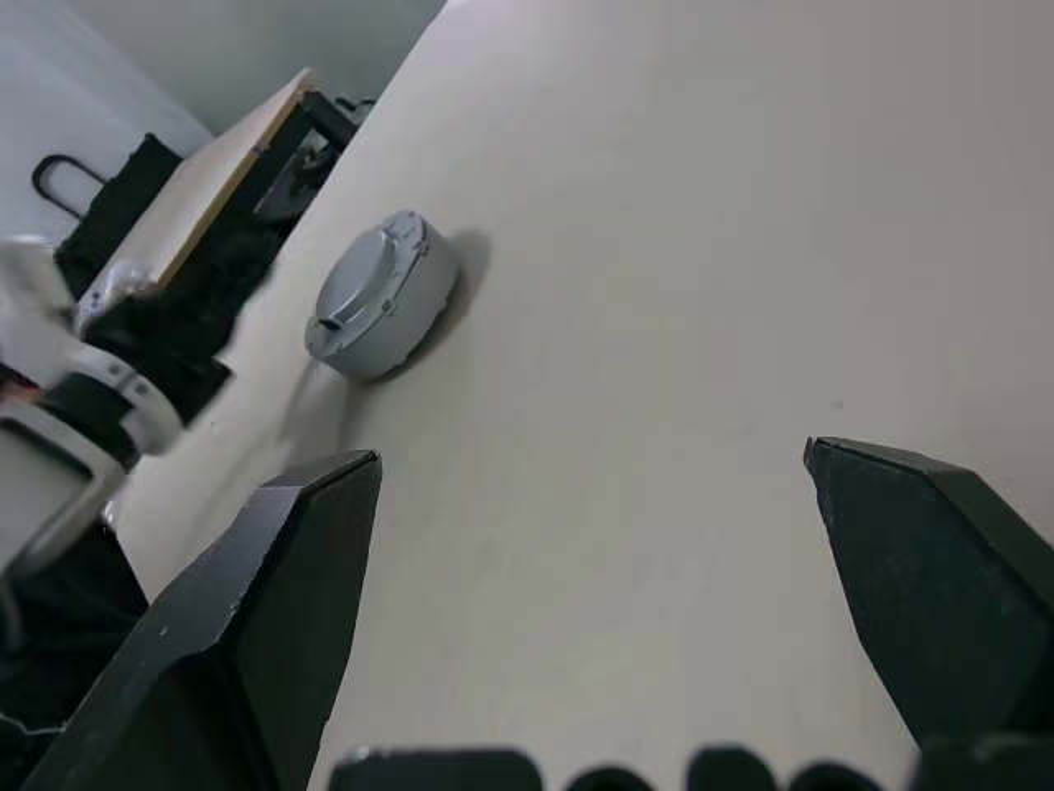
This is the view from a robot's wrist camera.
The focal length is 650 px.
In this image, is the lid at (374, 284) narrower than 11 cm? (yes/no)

Yes.

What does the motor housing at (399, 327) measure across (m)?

0.082

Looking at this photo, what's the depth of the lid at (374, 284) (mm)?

297

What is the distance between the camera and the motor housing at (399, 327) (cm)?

29.7

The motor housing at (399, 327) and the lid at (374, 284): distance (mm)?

23

